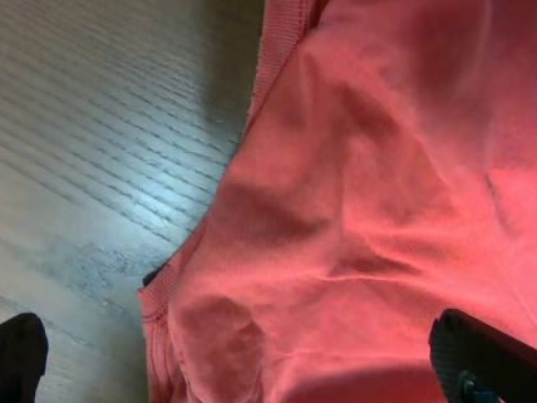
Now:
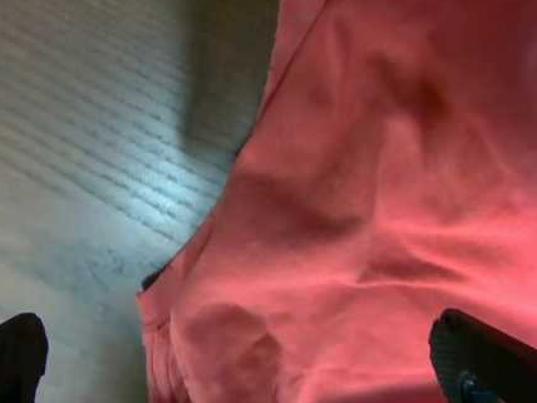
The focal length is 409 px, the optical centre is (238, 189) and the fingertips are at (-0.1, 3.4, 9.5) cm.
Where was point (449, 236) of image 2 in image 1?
[403, 235]
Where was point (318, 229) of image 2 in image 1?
[293, 230]
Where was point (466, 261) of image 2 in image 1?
[419, 257]
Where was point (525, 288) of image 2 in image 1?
[469, 279]
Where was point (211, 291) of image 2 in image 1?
[203, 284]
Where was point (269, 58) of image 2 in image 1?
[252, 86]
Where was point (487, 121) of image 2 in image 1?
[428, 139]
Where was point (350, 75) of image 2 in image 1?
[319, 101]
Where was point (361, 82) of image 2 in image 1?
[328, 107]
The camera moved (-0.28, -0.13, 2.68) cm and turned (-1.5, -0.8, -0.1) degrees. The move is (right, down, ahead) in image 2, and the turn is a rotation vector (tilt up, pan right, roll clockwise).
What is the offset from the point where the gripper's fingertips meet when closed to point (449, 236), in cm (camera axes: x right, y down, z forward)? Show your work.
In image 1: (403, 235)
Lens distortion: small
With the camera's turn undone = (403, 235) rotated by (1.5, 0.8, 0.1) degrees = (409, 225)
Parallax in x = 409 - 449 = -40 px
Pixels from centre = 409 - 238 = 171 px
Depth = (focal length * move right - pixels from centre * move ahead) / parallax = (409 * (-0.28) - 171 * 2.68) / (-40) = (-114.52 - 458.28) / (-40) = -572.8 / (-40) = 14.3 cm
Right of the camera = (x - centre x) * depth / focal length = (449 - 238) * 14.3 / 409 = 7.4 cm
Down from the camera = (y - centre y) * depth / focal length = (236 - 189) * 14.3 / 409 = 1.6 cm
From the fingertips = (right, down, depth) - fingertips = (7.4, 1.6, 14.3) - (-0.1, 3.4, 9.5) = (7.5, -1.8, 4.8) cm
Between the fingers? no
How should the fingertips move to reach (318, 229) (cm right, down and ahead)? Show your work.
In image 1: (293, 230)
Lens distortion: small
With the camera's turn undone = (293, 230) rotated by (1.5, 0.8, 0.1) degrees = (299, 219)
Parallax in x = 299 - 318 = -19 px
Pixels from centre = 299 - 238 = 61 px
Depth = (focal length * move right - pixels from centre * move ahead) / parallax = (409 * (-0.28) - 61 * 2.68) / (-19) = (-114.52 - 163.48) / (-19) = -278 / (-19) = 14.6 cm
Right of the camera = (x - centre x) * depth / focal length = (318 - 238) * 14.6 / 409 = 2.9 cm
Down from the camera = (y - centre y) * depth / focal length = (229 - 189) * 14.6 / 409 = 1.4 cm
From the fingertips = (right, down, depth) - fingertips = (2.9, 1.4, 14.6) - (-0.1, 3.4, 9.5) = (3.0, -2.0, 5.1) cm
Between the fingers? no
